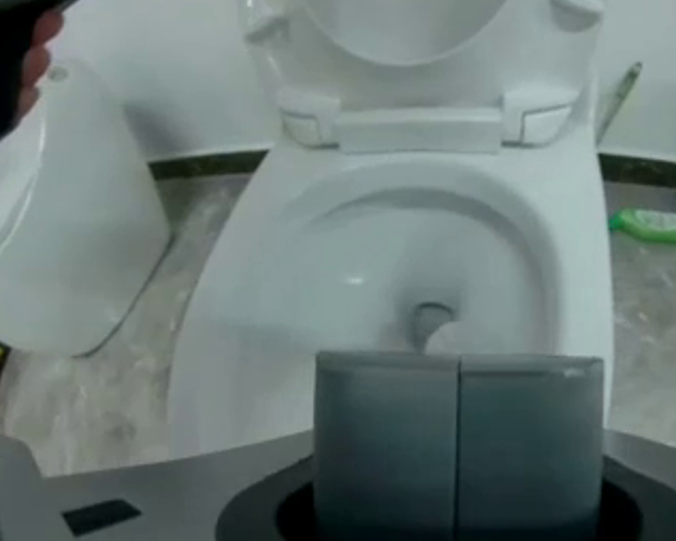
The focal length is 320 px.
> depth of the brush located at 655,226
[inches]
18.2
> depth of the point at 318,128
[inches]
13.2
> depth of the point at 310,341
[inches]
14.6
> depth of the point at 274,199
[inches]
13.6
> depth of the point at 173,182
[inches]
48.8
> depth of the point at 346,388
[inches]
2.8
